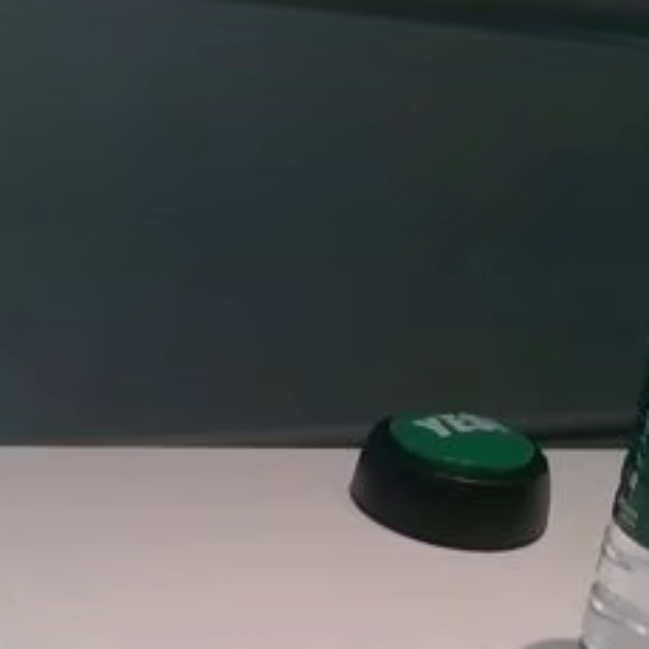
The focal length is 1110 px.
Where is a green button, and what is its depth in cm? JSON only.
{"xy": [464, 441], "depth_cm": 48.3}
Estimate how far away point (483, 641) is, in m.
0.401
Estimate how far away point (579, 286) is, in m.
1.230
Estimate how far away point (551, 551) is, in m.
0.473
